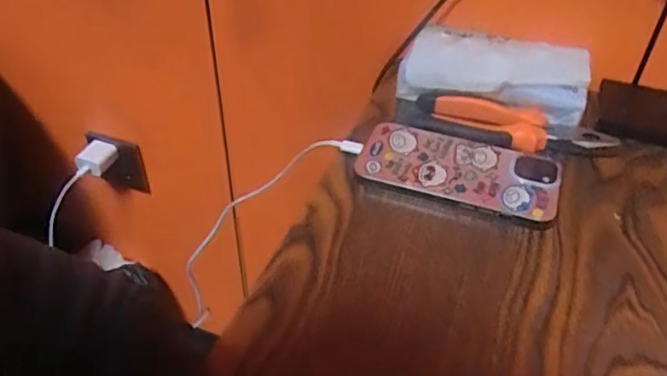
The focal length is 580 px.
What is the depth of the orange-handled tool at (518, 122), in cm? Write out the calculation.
Edge pixels: (415, 102), (619, 144)
True span parallel to the image plane ≈ 16.0 cm
Apparent span = √((619 − 415)² + (144 − 102)²) = 208 px
Depth = focal length × true span ÷ apparent span = 580 × 16.0 ÷ 208 = 44.6 cm
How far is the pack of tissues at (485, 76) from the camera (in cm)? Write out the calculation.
Edge pixels: (401, 61), (587, 92)
True span parallel to the image plane ≈ 15.1 cm
Apparent span = √((587 − 401)² + (92 − 61)²) = 189 px
Depth = focal length × true span ÷ apparent span = 580 × 15.1 ÷ 189 = 46.3 cm
